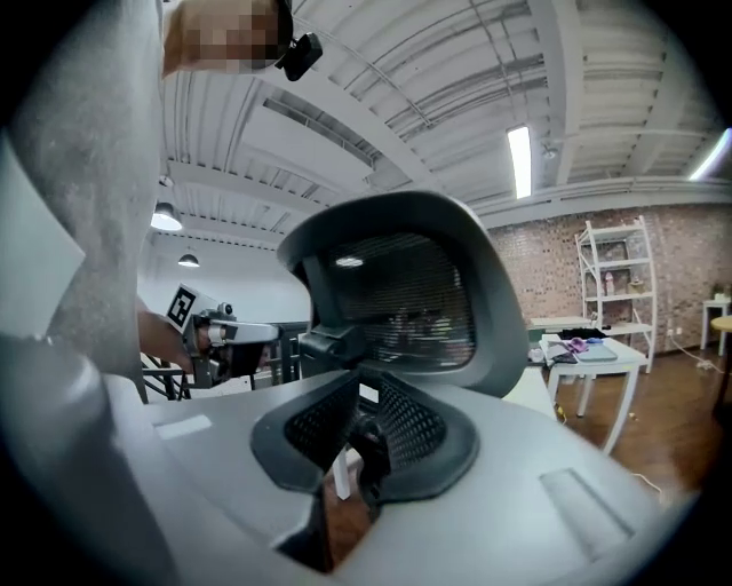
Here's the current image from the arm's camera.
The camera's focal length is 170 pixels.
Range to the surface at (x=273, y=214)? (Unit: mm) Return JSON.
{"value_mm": 3349}
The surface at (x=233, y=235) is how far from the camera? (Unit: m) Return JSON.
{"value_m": 3.504}
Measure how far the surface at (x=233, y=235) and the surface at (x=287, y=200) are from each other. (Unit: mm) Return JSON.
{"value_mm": 2095}
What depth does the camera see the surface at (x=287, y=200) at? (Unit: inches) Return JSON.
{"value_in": 103.3}
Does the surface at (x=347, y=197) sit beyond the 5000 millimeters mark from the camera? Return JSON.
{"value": false}
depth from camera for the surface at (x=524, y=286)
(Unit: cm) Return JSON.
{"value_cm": 226.0}
